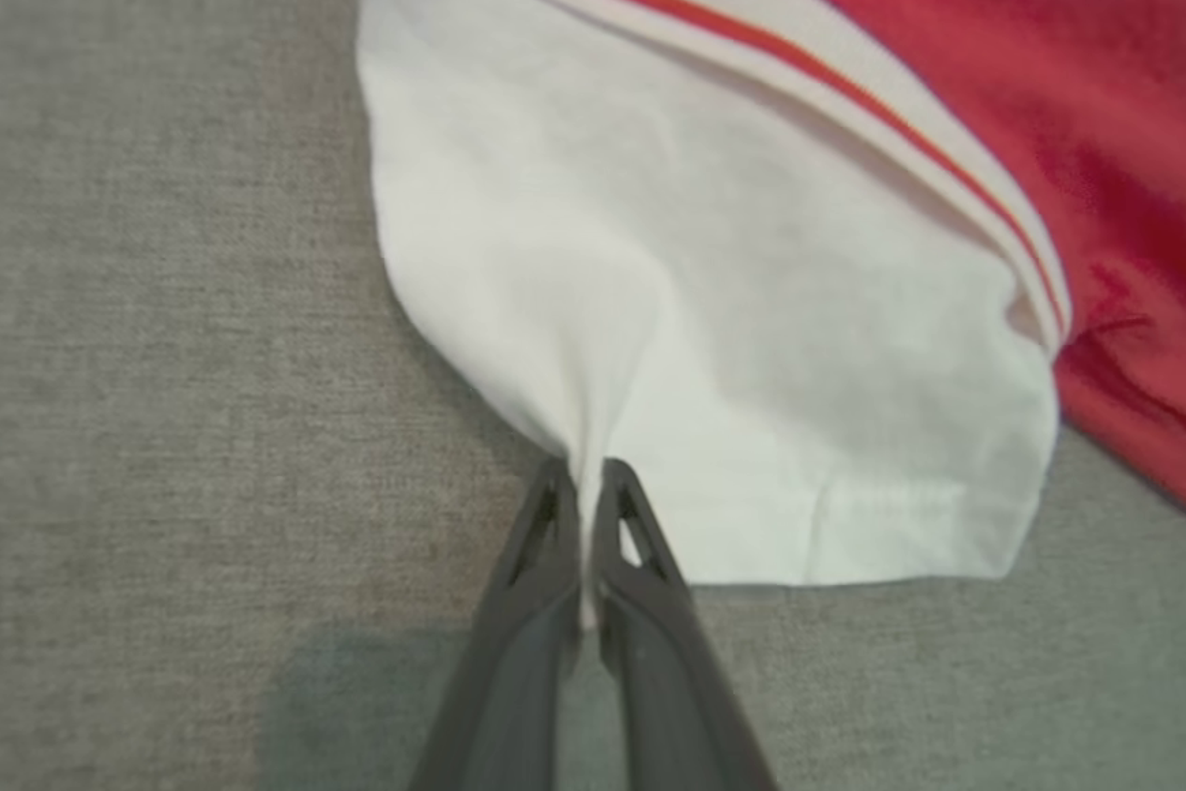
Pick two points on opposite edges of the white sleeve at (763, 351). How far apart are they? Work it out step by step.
Real size ≈ 13.2 cm
Edges: (372, 188), (1045, 469)
Size in pixels = √((1045 - 372)² + (469 - 188)²) = 729 px
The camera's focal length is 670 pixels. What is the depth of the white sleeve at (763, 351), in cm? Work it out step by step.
Distance from the camera = focal length · real size / size in pixels = 670 · 13.2 / 729 = 12.1 cm
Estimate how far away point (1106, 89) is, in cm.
12.4
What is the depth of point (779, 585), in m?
0.13
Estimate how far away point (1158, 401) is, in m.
0.15
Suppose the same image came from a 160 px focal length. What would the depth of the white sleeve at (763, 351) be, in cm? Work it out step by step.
Distance from the camera = focal length · real size / size in pixels = 160 · 13.2 / 729 = 2.9 cm
